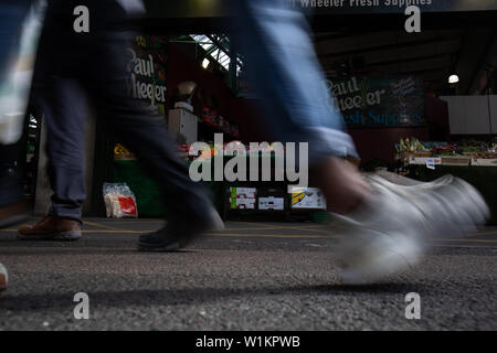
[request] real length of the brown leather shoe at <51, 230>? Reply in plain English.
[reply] It measures roughly 28 centimeters.
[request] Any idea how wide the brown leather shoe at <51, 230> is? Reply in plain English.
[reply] The brown leather shoe at <51, 230>: about 11 centimeters.
